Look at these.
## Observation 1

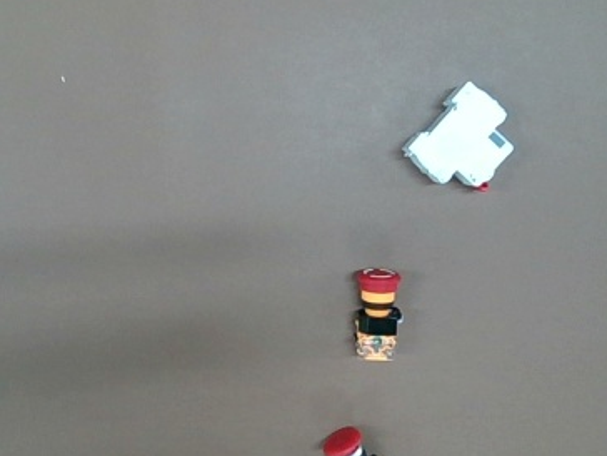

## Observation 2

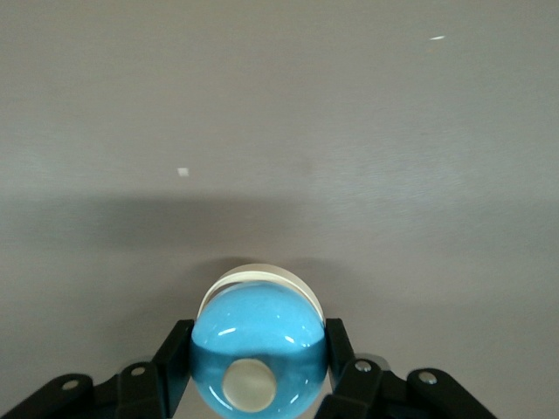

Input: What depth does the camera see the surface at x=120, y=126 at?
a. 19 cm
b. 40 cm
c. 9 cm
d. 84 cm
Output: a.
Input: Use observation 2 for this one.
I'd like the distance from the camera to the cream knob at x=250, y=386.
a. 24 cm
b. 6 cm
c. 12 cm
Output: c.
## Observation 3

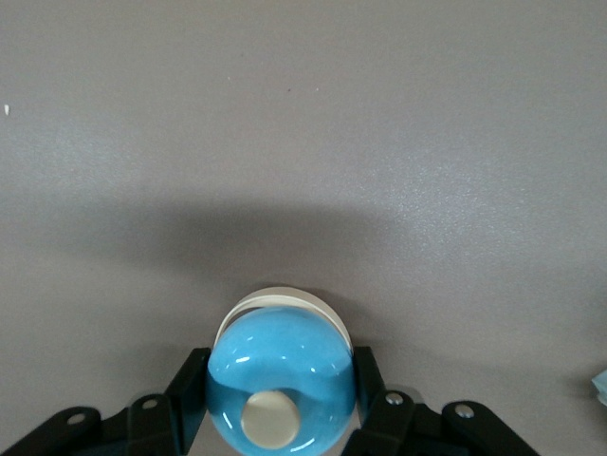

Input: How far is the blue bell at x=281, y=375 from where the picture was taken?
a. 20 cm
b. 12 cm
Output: b.
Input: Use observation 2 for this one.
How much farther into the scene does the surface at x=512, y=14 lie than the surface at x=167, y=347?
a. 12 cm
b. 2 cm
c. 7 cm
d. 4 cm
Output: c.
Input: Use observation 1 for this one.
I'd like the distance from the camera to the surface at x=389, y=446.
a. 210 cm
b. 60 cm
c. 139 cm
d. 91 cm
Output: b.
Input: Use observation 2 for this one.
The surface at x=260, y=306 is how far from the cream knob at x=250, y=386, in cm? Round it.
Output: 3 cm
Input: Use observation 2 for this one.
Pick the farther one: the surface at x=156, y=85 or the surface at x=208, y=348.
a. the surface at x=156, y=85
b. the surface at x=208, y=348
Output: a.
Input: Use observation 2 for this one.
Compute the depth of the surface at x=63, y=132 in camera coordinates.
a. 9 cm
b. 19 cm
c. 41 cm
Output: b.
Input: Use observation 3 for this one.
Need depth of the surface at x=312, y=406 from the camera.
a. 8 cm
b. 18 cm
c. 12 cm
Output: c.
